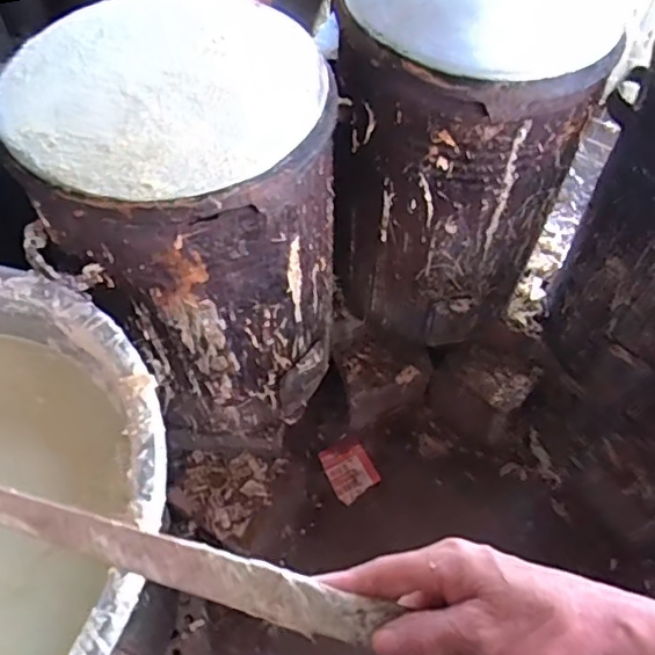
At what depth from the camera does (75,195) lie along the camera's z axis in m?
0.672

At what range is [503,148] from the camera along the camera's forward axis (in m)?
0.834

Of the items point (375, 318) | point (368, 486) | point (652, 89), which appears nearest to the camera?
point (652, 89)

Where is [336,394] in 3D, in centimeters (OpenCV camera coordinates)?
(2.0, 14.2, 138.6)

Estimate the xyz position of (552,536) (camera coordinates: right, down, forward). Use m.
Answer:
(0.470, 0.436, 1.360)

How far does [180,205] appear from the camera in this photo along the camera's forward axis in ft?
2.206

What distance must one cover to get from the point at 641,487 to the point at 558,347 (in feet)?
0.993

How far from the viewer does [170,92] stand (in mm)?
729

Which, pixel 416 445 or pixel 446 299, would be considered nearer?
pixel 446 299

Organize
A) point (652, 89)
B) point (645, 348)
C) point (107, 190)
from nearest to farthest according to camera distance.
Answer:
point (107, 190)
point (652, 89)
point (645, 348)

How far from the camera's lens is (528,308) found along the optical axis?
1279 mm

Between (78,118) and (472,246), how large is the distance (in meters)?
0.588

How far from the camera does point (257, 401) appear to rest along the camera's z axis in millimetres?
1089

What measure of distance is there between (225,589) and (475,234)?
735 millimetres

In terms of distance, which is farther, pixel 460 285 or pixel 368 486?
pixel 368 486

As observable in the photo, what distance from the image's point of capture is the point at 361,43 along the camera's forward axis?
80.3 centimetres

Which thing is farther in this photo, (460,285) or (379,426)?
(379,426)

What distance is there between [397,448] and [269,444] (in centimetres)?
37.2

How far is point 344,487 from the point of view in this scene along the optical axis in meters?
1.401

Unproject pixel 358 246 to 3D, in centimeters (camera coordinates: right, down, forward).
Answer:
(5.5, -14.2, 112.7)

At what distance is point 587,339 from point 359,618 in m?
0.927

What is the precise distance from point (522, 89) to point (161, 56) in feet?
1.416

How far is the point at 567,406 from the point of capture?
140.6 centimetres
